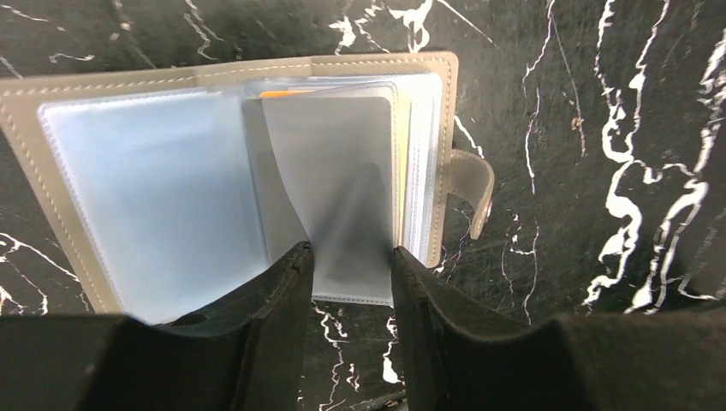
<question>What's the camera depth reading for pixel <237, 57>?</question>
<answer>13.7 cm</answer>
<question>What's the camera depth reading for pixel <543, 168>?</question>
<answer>18.5 cm</answer>
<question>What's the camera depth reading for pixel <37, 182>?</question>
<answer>14.5 cm</answer>
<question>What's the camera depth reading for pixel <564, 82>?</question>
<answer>16.5 cm</answer>
